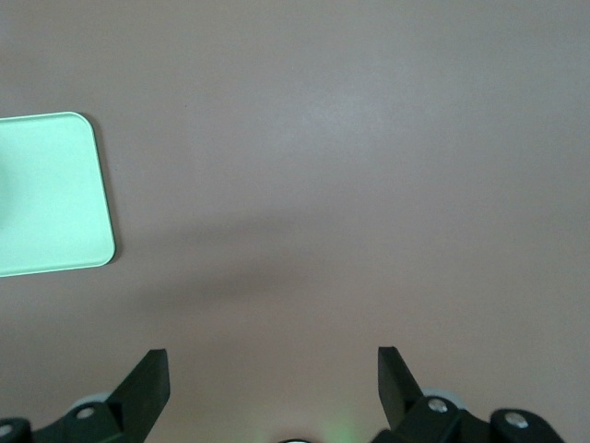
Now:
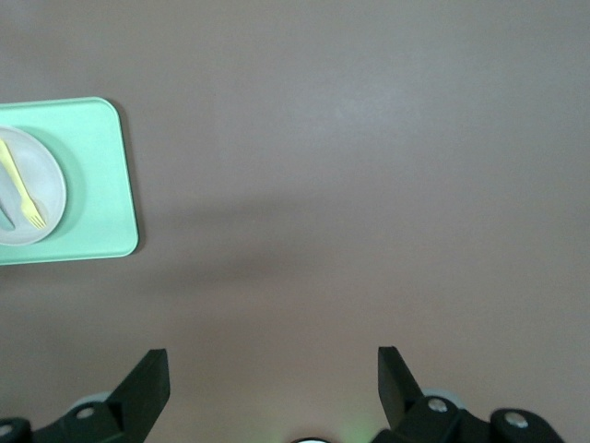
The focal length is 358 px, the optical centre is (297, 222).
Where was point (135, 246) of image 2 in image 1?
[111, 256]
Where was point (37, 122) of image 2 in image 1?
[10, 137]
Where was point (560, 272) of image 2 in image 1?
[521, 264]
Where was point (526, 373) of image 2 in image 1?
[497, 362]
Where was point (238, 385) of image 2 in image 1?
[219, 390]
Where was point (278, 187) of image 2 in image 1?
[251, 193]
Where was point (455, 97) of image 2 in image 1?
[414, 102]
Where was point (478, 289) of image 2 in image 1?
[447, 283]
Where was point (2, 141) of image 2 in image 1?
out of view
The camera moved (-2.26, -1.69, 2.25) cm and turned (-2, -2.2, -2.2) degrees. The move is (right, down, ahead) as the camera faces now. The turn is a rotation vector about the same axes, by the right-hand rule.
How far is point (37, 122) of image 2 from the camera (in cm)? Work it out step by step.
In image 1: (10, 137)
Lens distortion: small
With the camera's turn undone = (10, 137) rotated by (2, 2.2, 2.2) degrees = (33, 116)
Disparity in y = 116 − 122 = -6 px, too small to triangulate
Estimated depth ≈ 58.0 cm
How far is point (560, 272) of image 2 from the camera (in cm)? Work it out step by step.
In image 1: (521, 264)
Lens distortion: small
With the camera's turn undone = (521, 264) rotated by (2, 2.2, 2.2) degrees = (538, 261)
Disparity in x = 538 − 560 = -22 px
Pixels from centre = 538 − 297 = 241 px
Depth = (focal length × move right − pixels from centre × move ahead) ÷ disparity = (358 × (-2.26) − 241 × 2.25) ÷ (-22) = (-809.08 − 542.25) ÷ (-22) = -1351.33 ÷ (-22) = 61.4 cm
